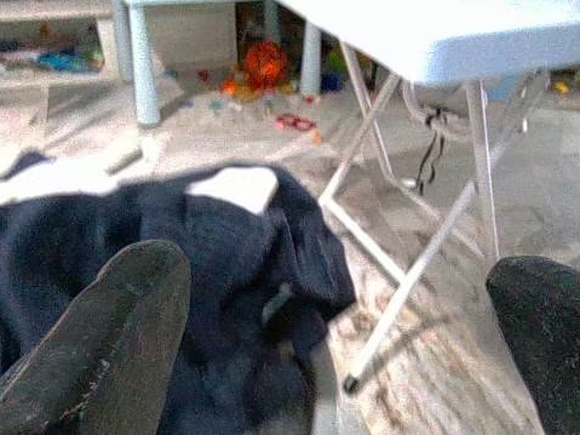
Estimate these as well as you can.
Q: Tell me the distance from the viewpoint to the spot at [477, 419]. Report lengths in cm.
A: around 89.5 centimetres
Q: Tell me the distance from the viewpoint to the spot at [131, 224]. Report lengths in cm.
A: around 23.4 centimetres
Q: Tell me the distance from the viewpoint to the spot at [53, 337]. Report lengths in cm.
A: around 6.8 centimetres
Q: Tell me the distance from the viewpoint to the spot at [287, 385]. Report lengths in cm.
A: around 26.4 centimetres
